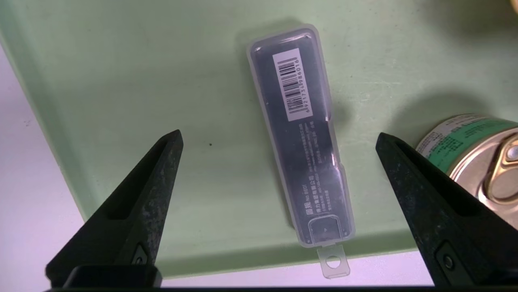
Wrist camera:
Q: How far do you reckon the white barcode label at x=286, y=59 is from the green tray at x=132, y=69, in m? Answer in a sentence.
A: A straight line from the white barcode label at x=286, y=59 to the green tray at x=132, y=69 would be 0.09 meters long.
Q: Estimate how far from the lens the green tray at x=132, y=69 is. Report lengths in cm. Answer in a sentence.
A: Measured from the camera, the green tray at x=132, y=69 is 14 centimeters away.
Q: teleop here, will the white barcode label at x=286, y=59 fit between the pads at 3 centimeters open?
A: Yes
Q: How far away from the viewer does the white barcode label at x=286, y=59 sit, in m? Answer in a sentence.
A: The camera is separated from the white barcode label at x=286, y=59 by 0.13 meters.
